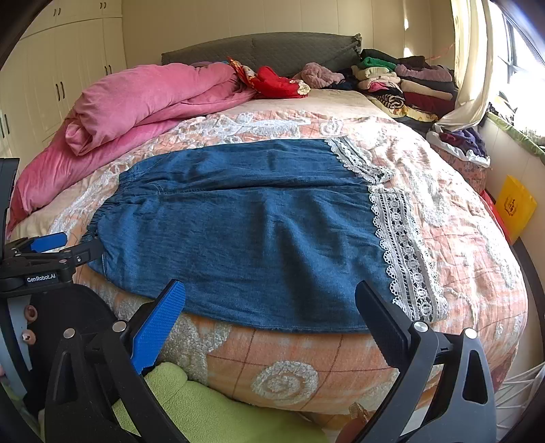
Estimate, in the real 3D scene, the distance from the rolled pink blanket @ column 136, row 102 to the spot at column 236, row 327. I need it in centimetres. Roughly is fine. Spell it out.
sixty-seven centimetres
Could you estimate how far the rolled pink blanket @ column 136, row 102 is from the camera in centimetres? Roughly is fine. Spell it out.
forty-six centimetres
Along the camera's viewing axis, how much farther is the spot at column 183, row 106 than the spot at column 111, row 311 in centimetres? Roughly is fine. Spell it out.
forty-seven centimetres
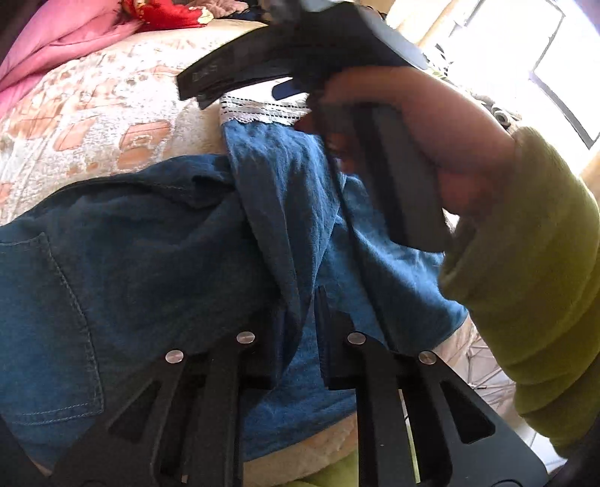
Estimate, in the real 3D scene, the distance from the spot at column 304, row 70 to the blue denim pants @ column 124, row 269. I need it in centimetres. Roughly is fine. Spell it out.
thirteen centimetres
Could you estimate how far the blue denim pants @ column 124, row 269 is from the camera in centimetres? Roughly is fine. Spell it out.
nine centimetres
Along the camera's viewing axis, how much farther is the spot at column 193, row 119 than the spot at column 304, row 70 in centimetres? Roughly is fine. Spell it out.
ten centimetres
